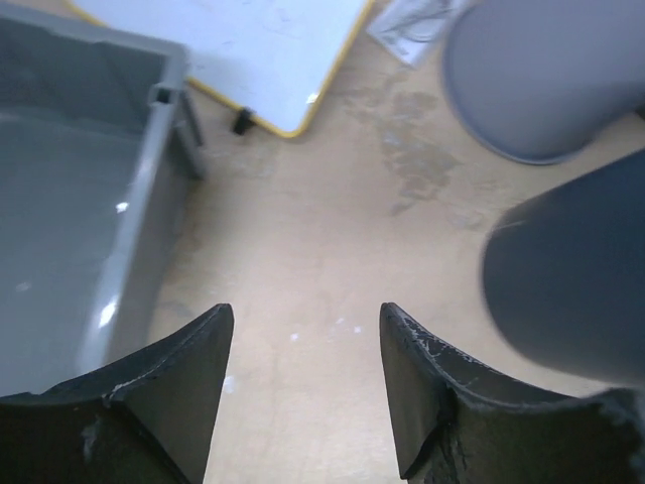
which is deeper the surface at x=395, y=25 or the surface at x=197, y=205
(1) the surface at x=395, y=25
(2) the surface at x=197, y=205
1

whats closer to the camera the surface at x=15, y=366 or the surface at x=481, y=196
(1) the surface at x=481, y=196
(2) the surface at x=15, y=366
2

Can you measure the surface at x=15, y=366 to the surface at x=73, y=277?
(1) 0.204 m
(2) 0.048 m
(3) 0.099 m
(4) 0.423 m
3

What's the camera depth reading for the surface at x=26, y=142?
(1) 0.618 m
(2) 0.421 m
2

How far is the surface at x=481, y=196 from the surface at x=26, y=142?
(1) 0.321 m
(2) 0.530 m
2

Can you measure the surface at x=395, y=25 to the surface at x=197, y=205?
(1) 0.161 m
(2) 0.238 m
(3) 0.350 m
3

Camera distance of the surface at x=73, y=277?
(1) 0.406 m
(2) 0.929 m
(3) 0.614 m
1

